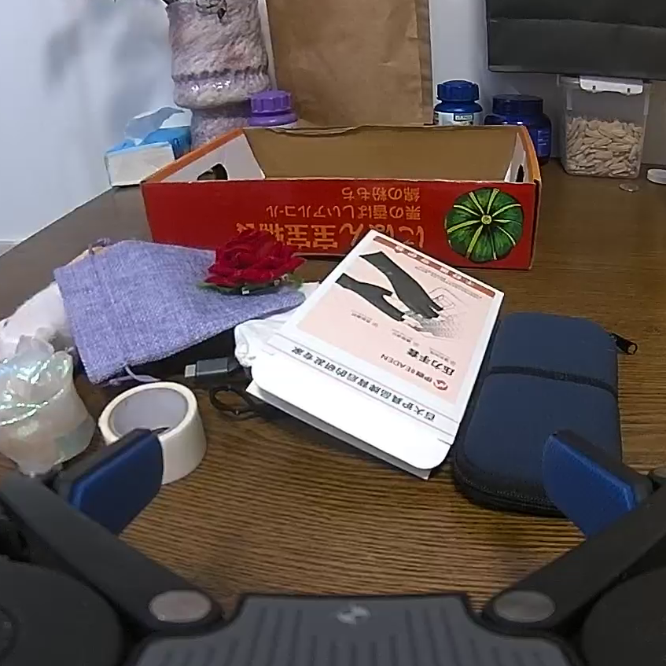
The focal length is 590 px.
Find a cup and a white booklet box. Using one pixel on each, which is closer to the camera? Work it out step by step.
Cup: pixel (31, 410), depth ≈ 23.8 cm
White booklet box: pixel (385, 351), depth ≈ 27.8 cm
Comparison: 23.8 < 27.8
Closer: cup
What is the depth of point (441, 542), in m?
0.217
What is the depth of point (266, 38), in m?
0.744
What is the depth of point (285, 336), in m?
0.267
